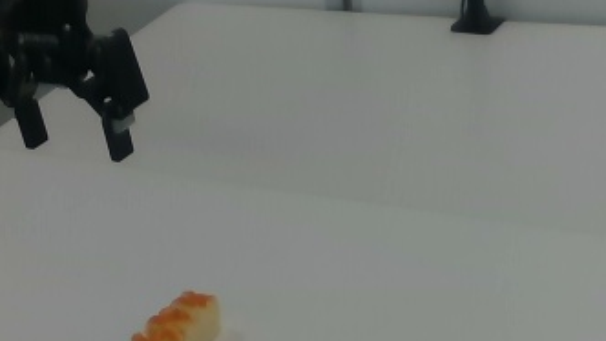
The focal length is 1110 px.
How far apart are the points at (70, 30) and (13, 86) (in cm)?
8.4
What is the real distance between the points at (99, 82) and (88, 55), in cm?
2.2
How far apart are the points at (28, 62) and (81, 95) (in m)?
0.051
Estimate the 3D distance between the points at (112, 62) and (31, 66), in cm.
8.4
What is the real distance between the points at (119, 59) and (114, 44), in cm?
1.2
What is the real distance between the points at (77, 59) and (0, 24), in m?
0.060
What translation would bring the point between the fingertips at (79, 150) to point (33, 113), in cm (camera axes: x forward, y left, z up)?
0.9, 3.9, 3.1
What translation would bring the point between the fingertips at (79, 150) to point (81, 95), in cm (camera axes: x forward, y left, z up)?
-5.9, -1.4, 3.6
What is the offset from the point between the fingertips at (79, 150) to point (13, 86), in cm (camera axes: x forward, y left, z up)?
-2.6, 4.6, 4.8
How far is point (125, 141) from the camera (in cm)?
86.3
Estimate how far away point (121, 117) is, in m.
0.854
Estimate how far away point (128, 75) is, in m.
0.832
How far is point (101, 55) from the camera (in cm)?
81.6
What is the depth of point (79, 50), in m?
0.828
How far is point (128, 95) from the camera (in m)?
0.839
